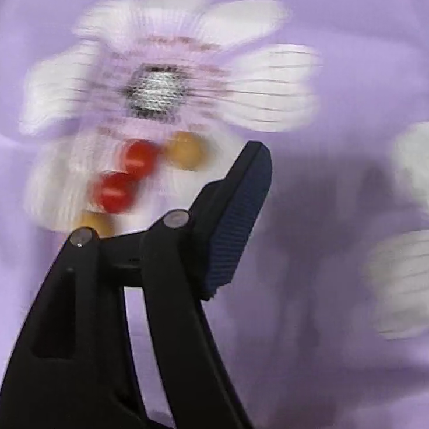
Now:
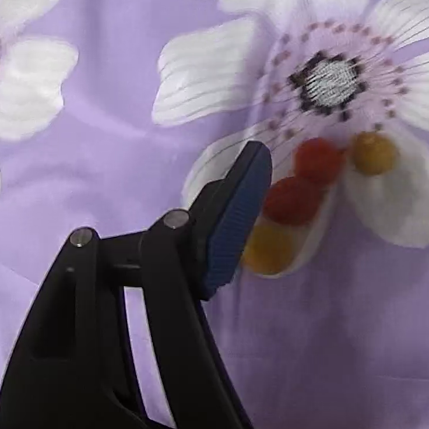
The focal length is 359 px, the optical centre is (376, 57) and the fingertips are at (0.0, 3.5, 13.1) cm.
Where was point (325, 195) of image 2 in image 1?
[142, 187]
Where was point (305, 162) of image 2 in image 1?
[120, 159]
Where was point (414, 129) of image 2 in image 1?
[234, 127]
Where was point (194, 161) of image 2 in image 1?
[44, 162]
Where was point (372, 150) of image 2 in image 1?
[185, 147]
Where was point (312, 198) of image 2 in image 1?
[130, 190]
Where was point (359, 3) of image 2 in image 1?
[193, 15]
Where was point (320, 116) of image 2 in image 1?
[142, 120]
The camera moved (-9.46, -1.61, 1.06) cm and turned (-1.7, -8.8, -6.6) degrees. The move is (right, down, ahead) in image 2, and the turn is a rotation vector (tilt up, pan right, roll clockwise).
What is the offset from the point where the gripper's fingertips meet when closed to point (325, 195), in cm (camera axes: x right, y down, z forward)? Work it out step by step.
Match in image 1: (142, 187)
Lens distortion: too large to triangulate
Estimated depth ≈ 19.3 cm
Right of the camera ≈ -2.9 cm
Down from the camera ≈ 7.9 cm
Offset = (right, down, depth) − fingertips = (-2.9, 7.9, 19.3) − (0.0, 3.5, 13.1) = (-2.9, 4.4, 6.2) cm
Between the fingers? no
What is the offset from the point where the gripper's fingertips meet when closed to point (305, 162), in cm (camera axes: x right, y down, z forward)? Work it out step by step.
Match in image 1: (120, 159)
Lens distortion: too large to triangulate
Estimated depth ≈ 18.6 cm
Right of the camera ≈ -3.9 cm
Down from the camera ≈ 5.7 cm
Offset = (right, down, depth) − fingertips = (-3.9, 5.7, 18.6) − (0.0, 3.5, 13.1) = (-3.9, 2.2, 5.5) cm
Between the fingers? no
